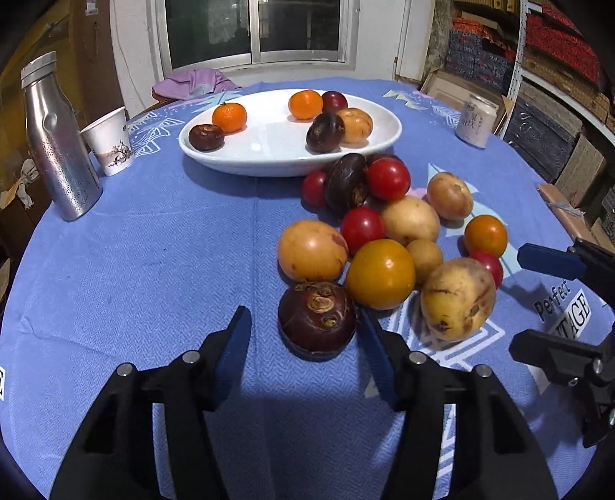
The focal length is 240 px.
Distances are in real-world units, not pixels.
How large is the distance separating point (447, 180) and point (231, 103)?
263 mm

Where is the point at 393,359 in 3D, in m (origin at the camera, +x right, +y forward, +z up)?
(0.032, 0.076, -0.039)

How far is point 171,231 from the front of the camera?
0.548 ft

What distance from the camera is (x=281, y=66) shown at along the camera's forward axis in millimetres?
1041

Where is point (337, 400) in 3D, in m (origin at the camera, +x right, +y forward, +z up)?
(0.016, 0.098, -0.071)

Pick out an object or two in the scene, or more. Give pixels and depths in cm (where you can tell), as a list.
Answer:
- glossy orange-yellow tomato [381, 274]: 10.9 cm
- dimpled steel bottle [58, 142]
- white glazed oval dish [269, 158]
- blue woven tablecloth [154, 269]: 14.4 cm
- smooth tan oval fruit [312, 251]: 12.4 cm
- white paper cup [110, 142]

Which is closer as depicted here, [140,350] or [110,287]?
[140,350]

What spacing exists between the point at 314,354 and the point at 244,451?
0.062 meters

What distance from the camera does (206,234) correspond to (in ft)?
0.540

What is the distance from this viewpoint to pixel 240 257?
0.498ft

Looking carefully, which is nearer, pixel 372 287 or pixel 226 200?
pixel 372 287

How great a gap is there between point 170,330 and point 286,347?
6.9 centimetres

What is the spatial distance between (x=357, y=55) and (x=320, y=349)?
5.239 ft

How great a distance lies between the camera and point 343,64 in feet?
3.589

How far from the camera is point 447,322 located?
9.6cm

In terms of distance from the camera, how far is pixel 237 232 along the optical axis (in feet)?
0.545

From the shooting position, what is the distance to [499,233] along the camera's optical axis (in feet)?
0.424

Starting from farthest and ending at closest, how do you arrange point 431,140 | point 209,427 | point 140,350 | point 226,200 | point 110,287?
point 431,140 → point 226,200 → point 110,287 → point 140,350 → point 209,427
